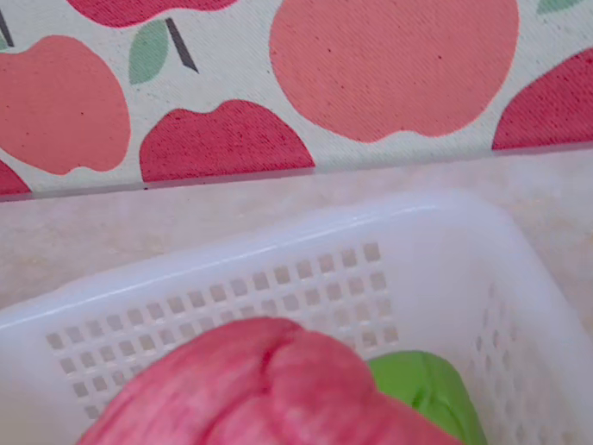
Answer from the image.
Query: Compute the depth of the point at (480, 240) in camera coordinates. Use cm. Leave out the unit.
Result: 24.5
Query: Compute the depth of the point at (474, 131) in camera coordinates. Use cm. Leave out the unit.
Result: 47.4
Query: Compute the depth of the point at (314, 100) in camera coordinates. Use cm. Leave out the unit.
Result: 49.5
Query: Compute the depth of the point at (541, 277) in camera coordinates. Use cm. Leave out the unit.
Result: 21.2
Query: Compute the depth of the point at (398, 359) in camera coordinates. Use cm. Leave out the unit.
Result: 23.3
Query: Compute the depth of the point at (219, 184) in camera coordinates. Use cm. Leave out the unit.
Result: 52.2
